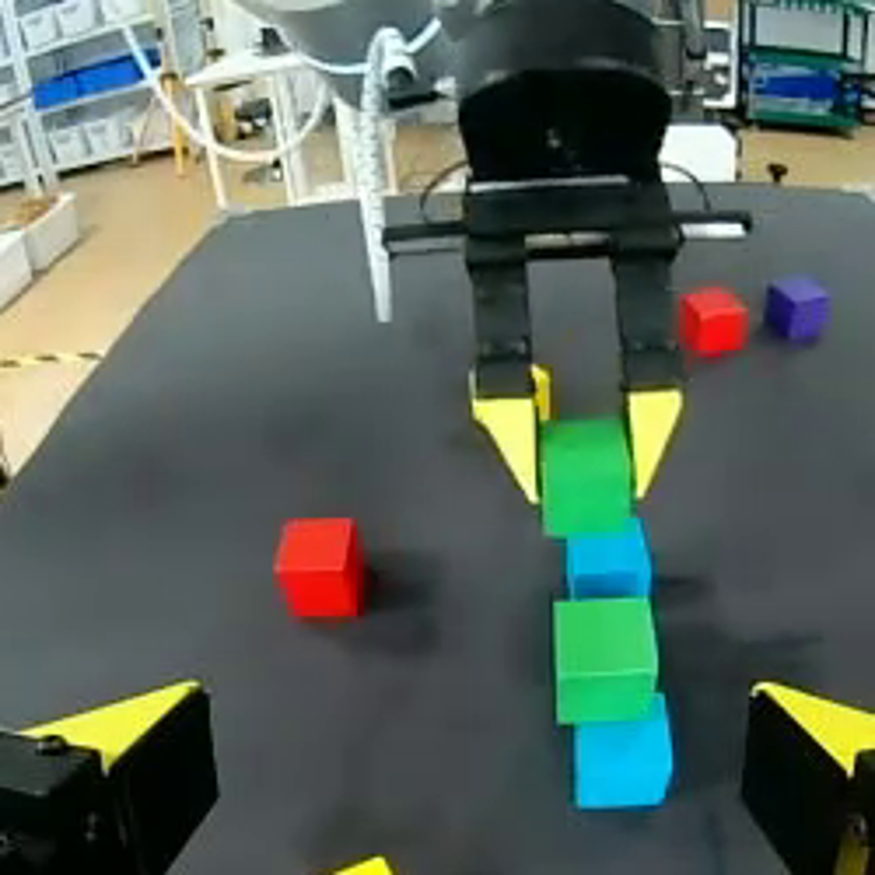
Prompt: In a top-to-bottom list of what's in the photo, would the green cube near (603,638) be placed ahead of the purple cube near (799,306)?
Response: no

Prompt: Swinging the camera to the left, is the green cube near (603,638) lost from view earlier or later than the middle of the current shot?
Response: earlier

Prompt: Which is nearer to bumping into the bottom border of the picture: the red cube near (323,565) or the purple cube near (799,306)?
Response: the red cube

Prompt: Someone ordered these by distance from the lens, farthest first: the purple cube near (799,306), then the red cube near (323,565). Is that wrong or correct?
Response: correct

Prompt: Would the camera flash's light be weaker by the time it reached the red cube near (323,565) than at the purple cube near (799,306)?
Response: no

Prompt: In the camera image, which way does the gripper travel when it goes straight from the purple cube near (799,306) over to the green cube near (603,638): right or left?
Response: left

